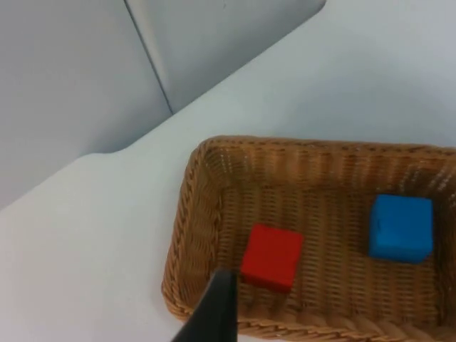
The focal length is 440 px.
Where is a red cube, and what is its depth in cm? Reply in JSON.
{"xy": [271, 256], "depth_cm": 40.8}
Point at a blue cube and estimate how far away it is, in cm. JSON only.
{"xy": [401, 226], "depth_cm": 40.5}
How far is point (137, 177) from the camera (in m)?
0.533
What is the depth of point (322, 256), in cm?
45.5
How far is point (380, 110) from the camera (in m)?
0.532
